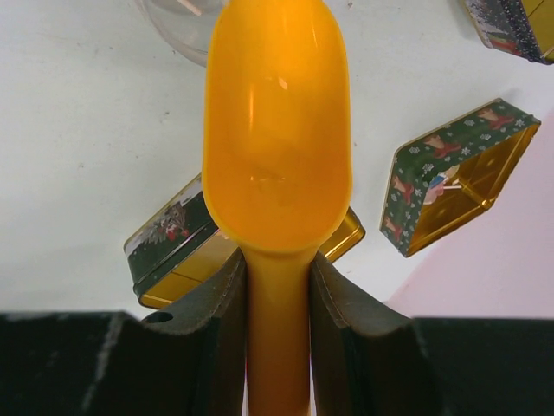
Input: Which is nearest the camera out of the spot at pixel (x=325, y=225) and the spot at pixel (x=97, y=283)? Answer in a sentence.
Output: That's the spot at pixel (x=325, y=225).
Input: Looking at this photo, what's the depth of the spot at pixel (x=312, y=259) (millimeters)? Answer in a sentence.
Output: The camera is 117 millimeters from the spot at pixel (x=312, y=259).
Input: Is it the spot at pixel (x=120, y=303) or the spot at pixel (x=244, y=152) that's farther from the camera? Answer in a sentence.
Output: I think the spot at pixel (x=120, y=303).
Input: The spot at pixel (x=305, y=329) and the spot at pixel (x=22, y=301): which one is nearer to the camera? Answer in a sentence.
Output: Pretty sure it's the spot at pixel (x=305, y=329).
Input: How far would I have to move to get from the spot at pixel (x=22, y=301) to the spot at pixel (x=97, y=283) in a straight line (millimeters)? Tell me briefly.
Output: About 54 millimeters.
